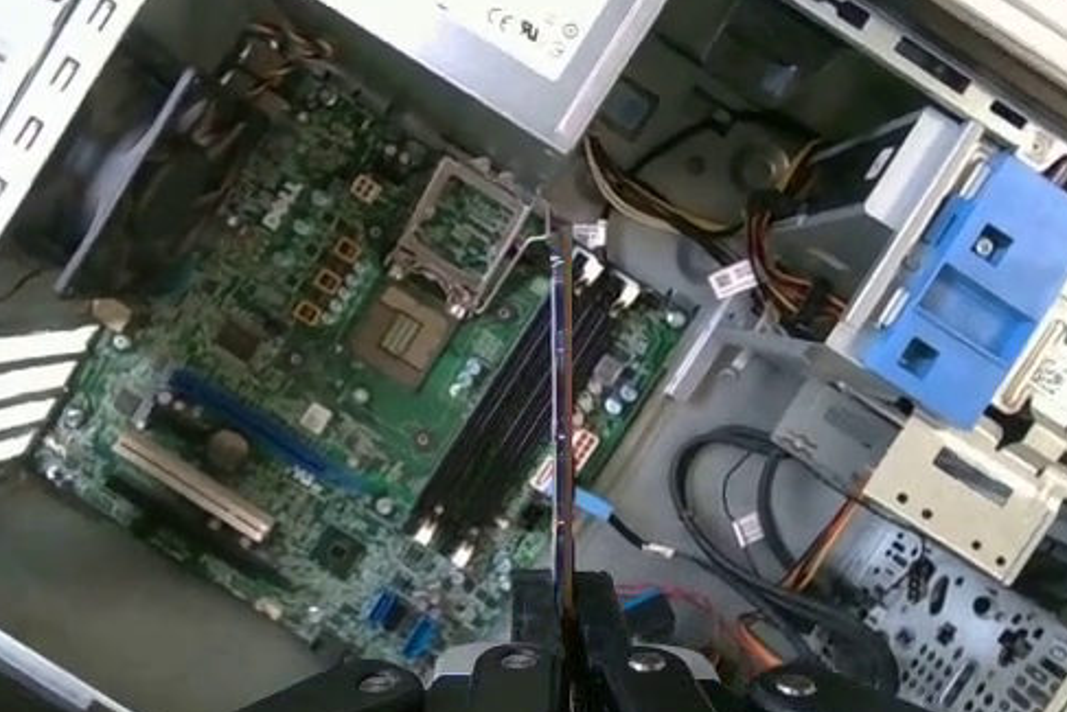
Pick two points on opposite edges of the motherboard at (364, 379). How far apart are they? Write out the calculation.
Real size ≈ 24.9 cm
Endpoints: (228, 591), (496, 175)
Size in pixels = sqrt((496 - 228)^2 + (591 - 175)^2) = 495 px
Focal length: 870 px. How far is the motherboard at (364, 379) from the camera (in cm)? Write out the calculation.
Depth = focal length * real size / size in pixels = 870 * 24.9 / 495 = 43.8 cm
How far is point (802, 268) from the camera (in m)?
0.413
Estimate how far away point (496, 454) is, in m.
0.428
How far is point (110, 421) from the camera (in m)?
0.434
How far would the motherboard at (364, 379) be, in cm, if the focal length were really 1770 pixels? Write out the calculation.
Depth = focal length * real size / size in pixels = 1770 * 24.9 / 495 = 89.0 cm
